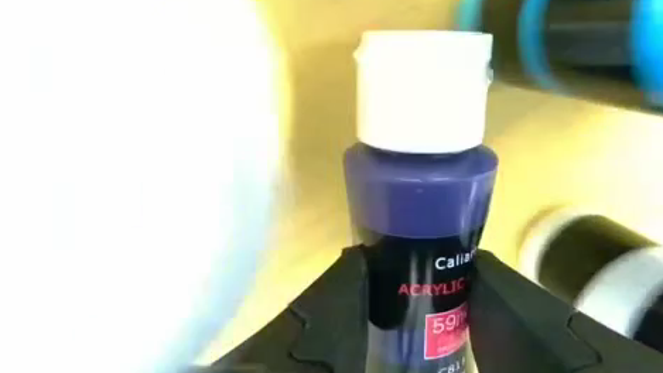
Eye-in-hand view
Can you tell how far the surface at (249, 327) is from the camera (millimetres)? 140 millimetres
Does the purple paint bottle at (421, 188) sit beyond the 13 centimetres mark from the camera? no
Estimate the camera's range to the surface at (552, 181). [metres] 0.144 metres
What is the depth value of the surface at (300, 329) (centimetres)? 6.6 centimetres
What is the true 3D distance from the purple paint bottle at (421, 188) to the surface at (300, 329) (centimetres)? 3.3 centimetres
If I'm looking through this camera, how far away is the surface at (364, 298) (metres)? 0.083 metres
